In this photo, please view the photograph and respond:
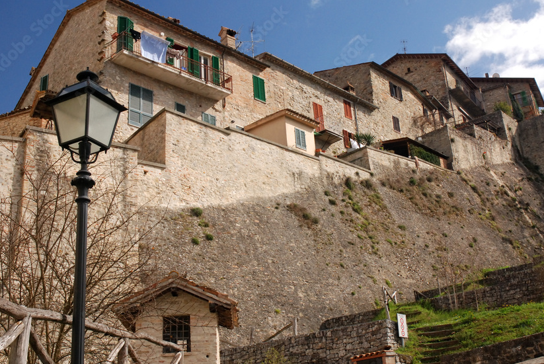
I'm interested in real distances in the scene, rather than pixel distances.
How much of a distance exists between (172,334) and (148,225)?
20.9 ft

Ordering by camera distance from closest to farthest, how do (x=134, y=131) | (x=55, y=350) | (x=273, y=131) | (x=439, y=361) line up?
(x=55, y=350)
(x=439, y=361)
(x=134, y=131)
(x=273, y=131)

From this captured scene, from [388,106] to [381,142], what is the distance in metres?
5.17

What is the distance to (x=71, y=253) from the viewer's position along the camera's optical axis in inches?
629

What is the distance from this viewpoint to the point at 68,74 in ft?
77.6

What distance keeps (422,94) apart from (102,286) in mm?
37324

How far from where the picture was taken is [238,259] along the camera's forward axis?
18166mm

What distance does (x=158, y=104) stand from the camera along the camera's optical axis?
2317 cm

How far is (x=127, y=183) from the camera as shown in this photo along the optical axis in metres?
17.7

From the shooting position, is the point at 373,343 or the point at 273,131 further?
the point at 273,131

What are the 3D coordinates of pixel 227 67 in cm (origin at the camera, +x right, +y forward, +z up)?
(-215, 2695, 559)

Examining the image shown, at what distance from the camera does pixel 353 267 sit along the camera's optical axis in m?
21.2

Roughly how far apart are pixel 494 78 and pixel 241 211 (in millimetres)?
40981

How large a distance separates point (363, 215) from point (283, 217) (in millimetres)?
5102

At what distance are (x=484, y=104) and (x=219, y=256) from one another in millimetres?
40533

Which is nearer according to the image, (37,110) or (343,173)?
(37,110)

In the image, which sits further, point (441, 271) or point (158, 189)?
point (441, 271)

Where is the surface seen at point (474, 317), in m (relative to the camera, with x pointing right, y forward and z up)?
(5.35, 14.51, -3.58)

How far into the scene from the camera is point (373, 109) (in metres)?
36.2

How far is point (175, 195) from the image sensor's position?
18618 mm

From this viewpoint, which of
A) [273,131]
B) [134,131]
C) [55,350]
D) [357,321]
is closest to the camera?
[55,350]

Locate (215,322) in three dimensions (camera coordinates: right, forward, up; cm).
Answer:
(-116, 1138, -288)

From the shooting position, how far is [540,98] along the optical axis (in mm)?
53749
